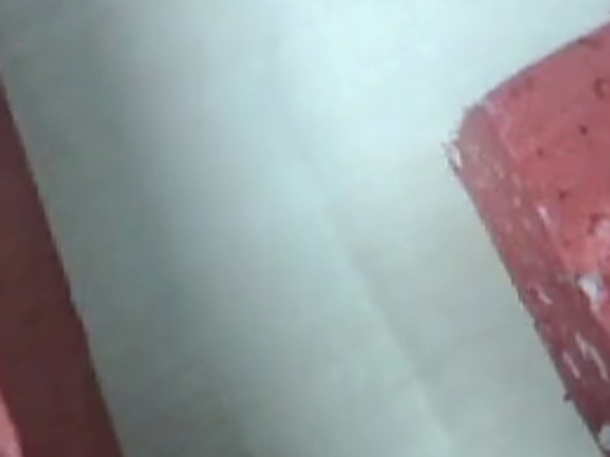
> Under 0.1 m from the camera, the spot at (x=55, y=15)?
nope
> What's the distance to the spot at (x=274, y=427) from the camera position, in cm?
16.9 cm
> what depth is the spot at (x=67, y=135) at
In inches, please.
6.8 in
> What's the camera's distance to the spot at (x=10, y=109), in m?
0.172 m
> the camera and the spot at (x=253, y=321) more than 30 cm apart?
nope
